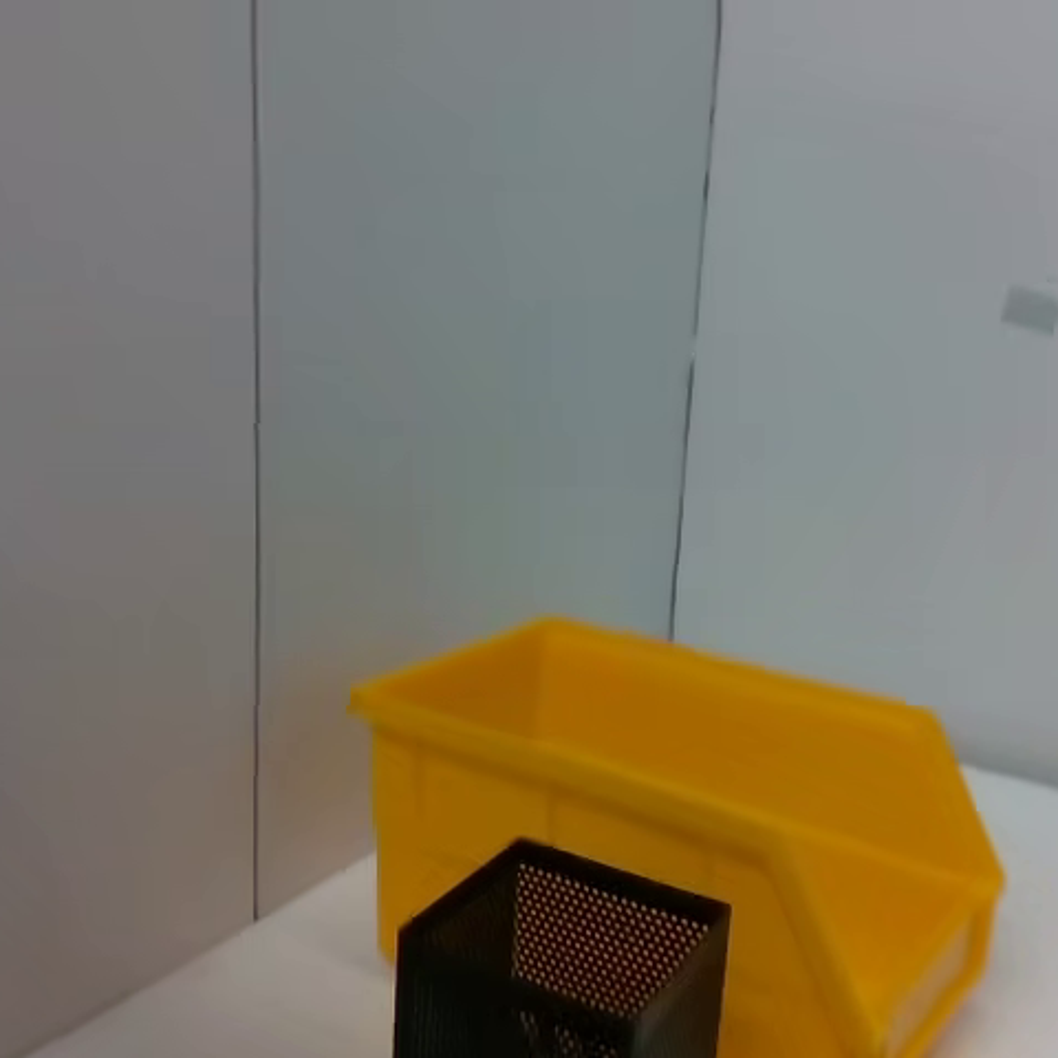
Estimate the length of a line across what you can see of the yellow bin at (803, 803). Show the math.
Real span ~ 23.5 cm
Opposite edges: (376, 769), (991, 926)
Span in the image = sqrt((991 - 376)**2 + (926 - 769)**2) = 635 px
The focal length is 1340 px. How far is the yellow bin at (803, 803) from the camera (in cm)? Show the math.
Distance from the camera = focal length * real span / span in the image = 1340 * 23.5 / 635 = 49.6 cm
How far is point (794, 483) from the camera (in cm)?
82.0
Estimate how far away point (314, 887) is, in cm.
60.2
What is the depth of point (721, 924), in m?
0.383
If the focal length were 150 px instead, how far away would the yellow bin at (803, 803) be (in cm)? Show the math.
Distance from the camera = focal length * real span / span in the image = 150 * 23.5 / 635 = 5.6 cm
